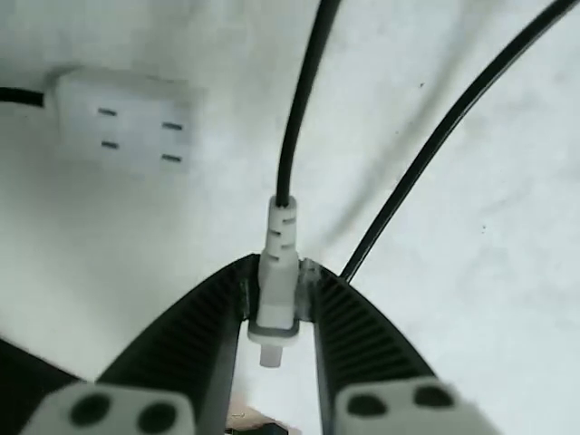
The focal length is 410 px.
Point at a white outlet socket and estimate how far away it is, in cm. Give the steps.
Location: (121, 120)
Edge pixels: (57, 113), (192, 129)
Span in pixels = √((192 - 57)² + (129 - 113)²) = 136 px
True span ≈ 4.8 cm
Depth = focal length · true span / span in pixels = 410 · 4.8 / 136 = 14.5 cm
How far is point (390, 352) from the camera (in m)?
0.09
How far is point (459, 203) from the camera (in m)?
0.17
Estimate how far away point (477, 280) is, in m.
0.19
